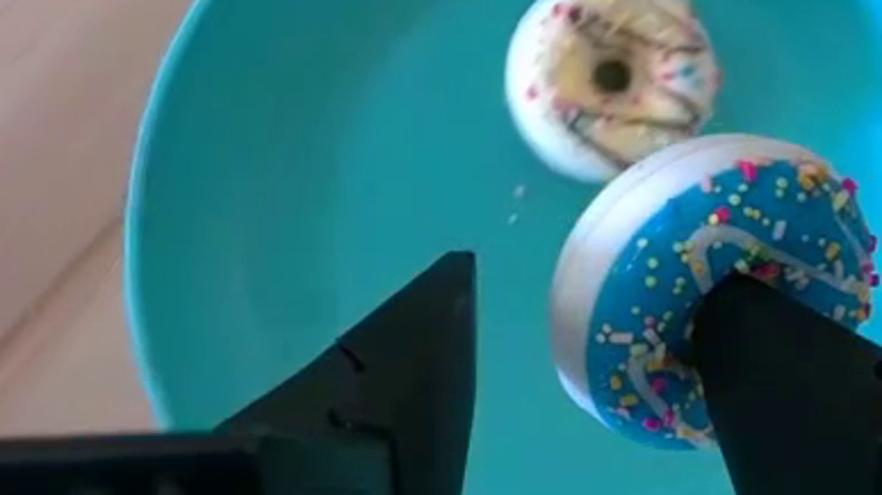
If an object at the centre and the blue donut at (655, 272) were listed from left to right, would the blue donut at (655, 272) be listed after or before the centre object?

after

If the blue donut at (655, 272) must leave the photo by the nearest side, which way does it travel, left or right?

right

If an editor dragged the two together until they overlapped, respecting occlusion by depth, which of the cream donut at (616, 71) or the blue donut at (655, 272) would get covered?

the cream donut

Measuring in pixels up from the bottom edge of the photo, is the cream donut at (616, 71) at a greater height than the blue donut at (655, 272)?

yes

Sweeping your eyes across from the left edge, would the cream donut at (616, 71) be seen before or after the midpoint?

after

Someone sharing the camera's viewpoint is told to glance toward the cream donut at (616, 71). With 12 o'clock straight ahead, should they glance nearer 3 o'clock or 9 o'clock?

3 o'clock

